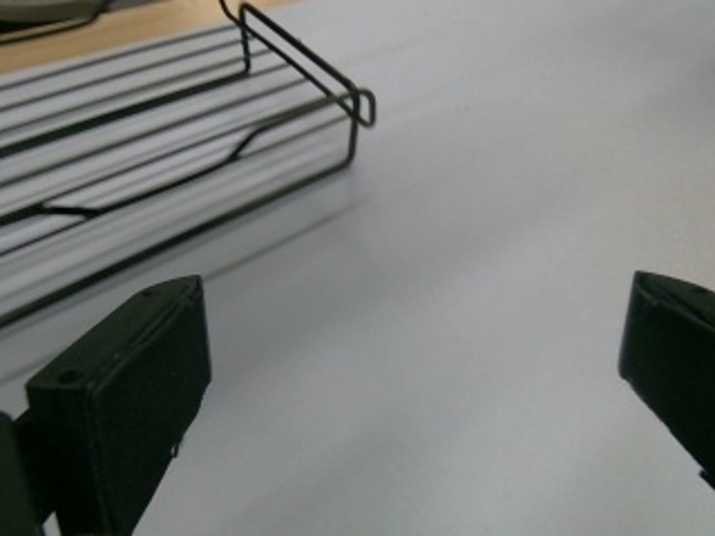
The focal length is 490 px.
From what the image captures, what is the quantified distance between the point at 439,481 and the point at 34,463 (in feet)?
0.427

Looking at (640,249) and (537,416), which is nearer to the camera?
(537,416)

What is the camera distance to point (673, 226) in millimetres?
243

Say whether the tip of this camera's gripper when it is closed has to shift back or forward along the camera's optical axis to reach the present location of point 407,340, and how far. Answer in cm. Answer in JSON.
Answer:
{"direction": "forward", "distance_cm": 8.1}

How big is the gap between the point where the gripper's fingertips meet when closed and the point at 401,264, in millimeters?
106

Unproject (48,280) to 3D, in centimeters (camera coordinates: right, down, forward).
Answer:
(-12.9, 0.5, 20.4)

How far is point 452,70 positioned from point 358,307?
0.203m

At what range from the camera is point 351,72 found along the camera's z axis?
1.041ft

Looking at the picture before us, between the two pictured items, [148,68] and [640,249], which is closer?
[640,249]

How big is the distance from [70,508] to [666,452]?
18.6 cm

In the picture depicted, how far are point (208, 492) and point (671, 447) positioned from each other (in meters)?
0.162

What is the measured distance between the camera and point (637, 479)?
0.164 m

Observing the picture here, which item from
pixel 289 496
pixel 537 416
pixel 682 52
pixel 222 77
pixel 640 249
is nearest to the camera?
pixel 289 496

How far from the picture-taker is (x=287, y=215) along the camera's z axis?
0.234 m

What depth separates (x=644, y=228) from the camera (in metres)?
0.241

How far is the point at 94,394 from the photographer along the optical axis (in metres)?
0.061

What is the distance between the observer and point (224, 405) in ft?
0.573

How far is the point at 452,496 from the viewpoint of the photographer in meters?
0.158

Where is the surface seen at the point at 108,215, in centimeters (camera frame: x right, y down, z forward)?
(-11.7, -2.5, 22.9)

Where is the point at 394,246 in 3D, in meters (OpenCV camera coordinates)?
(0.017, -0.010, 0.225)

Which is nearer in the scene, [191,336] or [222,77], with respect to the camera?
[191,336]

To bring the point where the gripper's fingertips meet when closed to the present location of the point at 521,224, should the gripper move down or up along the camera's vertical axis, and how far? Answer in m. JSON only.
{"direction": "up", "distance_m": 0.029}

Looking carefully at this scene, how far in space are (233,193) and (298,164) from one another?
0.039 metres

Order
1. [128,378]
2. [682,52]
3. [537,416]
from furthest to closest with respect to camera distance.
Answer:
[682,52] → [537,416] → [128,378]

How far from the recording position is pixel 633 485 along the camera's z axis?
0.163 metres

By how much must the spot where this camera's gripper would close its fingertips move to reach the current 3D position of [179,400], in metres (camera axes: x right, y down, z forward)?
(-0.041, 0.014, -0.033)

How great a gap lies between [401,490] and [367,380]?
4.0 centimetres
